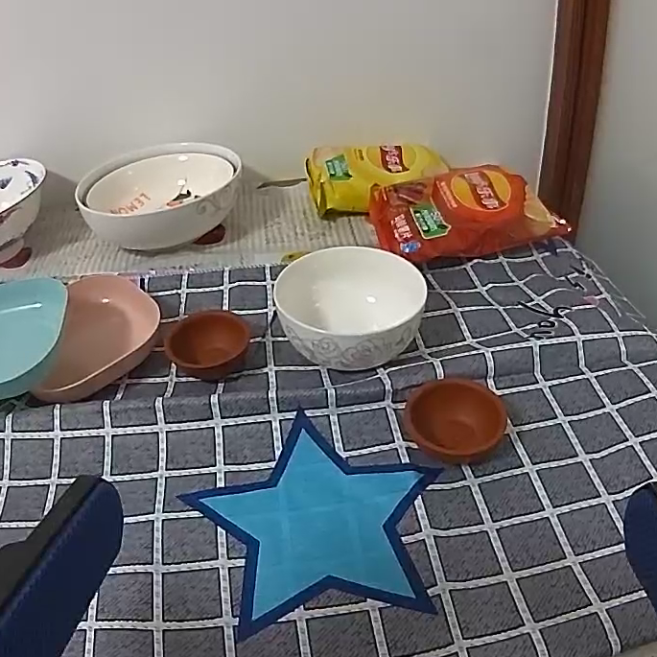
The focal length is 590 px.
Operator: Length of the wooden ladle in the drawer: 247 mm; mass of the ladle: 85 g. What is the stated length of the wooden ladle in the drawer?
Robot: 247 mm
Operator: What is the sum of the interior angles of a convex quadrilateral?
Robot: 360 degrees
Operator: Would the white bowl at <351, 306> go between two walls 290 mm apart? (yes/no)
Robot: Yes
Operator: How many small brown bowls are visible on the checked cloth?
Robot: There are two small brown bowls on the checked cloth.
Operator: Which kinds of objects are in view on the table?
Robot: Bowls, plates, snack bags, a blue cutout and a checked cloth.
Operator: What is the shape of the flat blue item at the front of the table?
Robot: The flat blue item has the shape of a five-pointed star.
